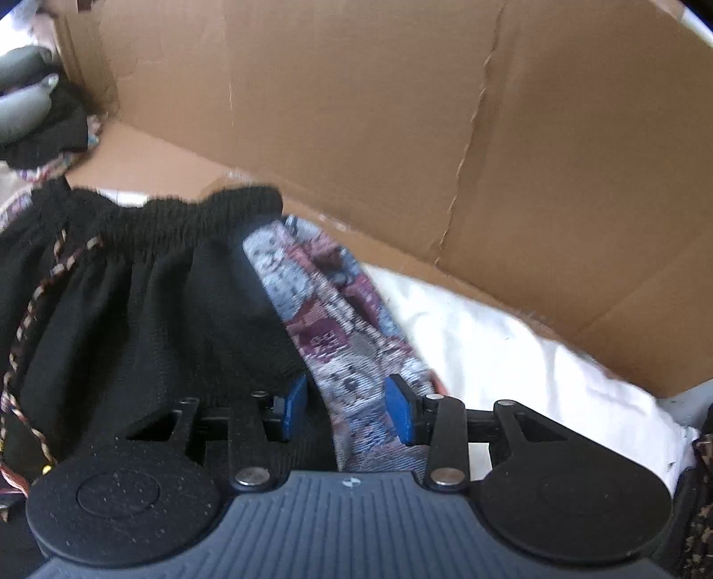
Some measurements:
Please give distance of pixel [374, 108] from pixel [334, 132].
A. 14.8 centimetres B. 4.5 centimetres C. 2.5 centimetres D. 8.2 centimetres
B
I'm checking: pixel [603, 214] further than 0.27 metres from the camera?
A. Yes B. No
B
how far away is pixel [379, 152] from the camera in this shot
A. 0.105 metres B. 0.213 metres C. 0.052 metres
B
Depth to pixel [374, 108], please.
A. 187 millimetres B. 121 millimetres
A
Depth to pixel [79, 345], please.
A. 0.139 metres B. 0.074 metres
A
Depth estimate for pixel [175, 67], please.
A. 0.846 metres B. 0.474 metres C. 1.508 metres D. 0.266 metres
D
